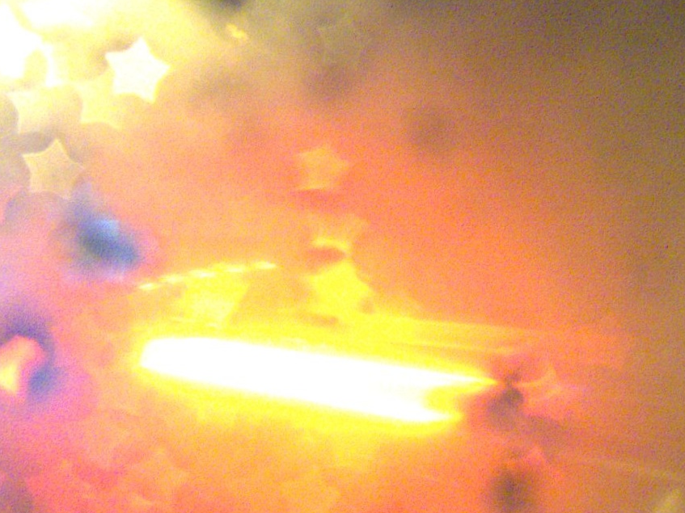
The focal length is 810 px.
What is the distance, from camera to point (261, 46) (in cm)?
944

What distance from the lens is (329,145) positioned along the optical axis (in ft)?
29.2

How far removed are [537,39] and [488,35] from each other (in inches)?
20.1

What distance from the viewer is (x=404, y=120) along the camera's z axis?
8132 millimetres

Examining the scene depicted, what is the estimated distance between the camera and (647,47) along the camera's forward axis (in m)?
6.34

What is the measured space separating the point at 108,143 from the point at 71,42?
1531 mm

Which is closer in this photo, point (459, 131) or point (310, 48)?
point (459, 131)

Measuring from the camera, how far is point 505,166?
24.2 ft

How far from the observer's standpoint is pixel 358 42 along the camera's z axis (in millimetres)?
8415

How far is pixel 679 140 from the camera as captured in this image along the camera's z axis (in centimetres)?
623

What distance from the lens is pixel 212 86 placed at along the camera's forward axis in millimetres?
10295

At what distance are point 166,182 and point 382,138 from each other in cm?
397

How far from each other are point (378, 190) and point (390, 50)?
1.40 m

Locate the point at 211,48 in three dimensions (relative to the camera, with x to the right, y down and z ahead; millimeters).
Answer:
(-1622, -2523, 10057)

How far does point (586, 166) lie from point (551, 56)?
100 centimetres

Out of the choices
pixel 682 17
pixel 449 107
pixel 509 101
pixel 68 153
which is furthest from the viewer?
pixel 68 153

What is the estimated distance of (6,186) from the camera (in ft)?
47.9

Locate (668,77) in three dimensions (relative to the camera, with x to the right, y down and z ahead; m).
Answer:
(2.60, -1.38, 6.24)

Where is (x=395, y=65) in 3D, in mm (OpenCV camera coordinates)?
(550, -1898, 8126)

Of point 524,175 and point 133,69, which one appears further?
point 133,69

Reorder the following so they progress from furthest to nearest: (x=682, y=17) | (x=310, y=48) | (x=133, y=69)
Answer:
1. (x=133, y=69)
2. (x=310, y=48)
3. (x=682, y=17)

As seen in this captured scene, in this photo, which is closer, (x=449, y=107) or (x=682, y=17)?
(x=682, y=17)

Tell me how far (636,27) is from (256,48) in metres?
4.64
